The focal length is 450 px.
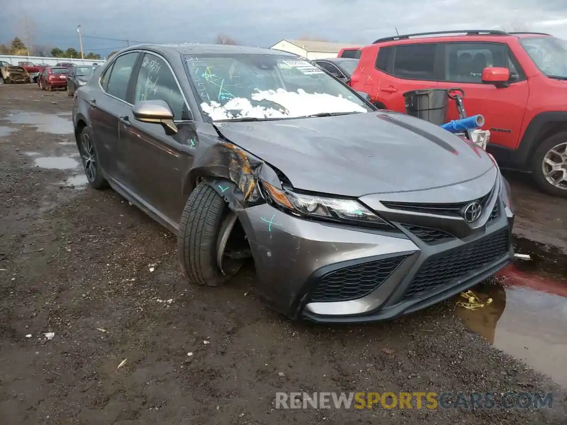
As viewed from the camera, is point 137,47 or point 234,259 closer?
point 234,259

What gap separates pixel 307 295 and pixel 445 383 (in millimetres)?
800

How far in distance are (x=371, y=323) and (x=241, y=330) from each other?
0.76m

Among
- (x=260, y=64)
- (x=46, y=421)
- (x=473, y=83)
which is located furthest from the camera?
(x=473, y=83)

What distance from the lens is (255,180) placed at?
2434 millimetres

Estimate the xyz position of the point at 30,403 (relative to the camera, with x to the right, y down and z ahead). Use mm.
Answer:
(-1184, 894, 2115)

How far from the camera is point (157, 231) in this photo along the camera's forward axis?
4.11 metres

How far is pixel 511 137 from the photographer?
518 centimetres

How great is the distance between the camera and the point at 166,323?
274 cm

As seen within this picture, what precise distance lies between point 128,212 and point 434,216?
3297mm

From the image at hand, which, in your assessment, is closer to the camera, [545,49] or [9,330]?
[9,330]

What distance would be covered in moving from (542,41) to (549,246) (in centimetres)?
313

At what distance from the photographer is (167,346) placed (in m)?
2.53

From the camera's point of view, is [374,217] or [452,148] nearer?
[374,217]

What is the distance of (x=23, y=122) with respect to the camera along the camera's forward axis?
11203 mm

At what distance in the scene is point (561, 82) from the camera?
4887 mm

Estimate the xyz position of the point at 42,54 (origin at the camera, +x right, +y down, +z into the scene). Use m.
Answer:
(-36.00, -23.68, 67.50)

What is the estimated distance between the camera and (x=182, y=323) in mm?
2736

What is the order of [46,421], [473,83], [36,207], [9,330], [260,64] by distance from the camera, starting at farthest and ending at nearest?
[473,83], [36,207], [260,64], [9,330], [46,421]

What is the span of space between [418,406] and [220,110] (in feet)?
7.10

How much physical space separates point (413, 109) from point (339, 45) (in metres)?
55.1

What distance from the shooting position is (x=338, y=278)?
7.43ft

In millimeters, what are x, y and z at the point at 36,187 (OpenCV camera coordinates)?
(-2974, -306, 5426)
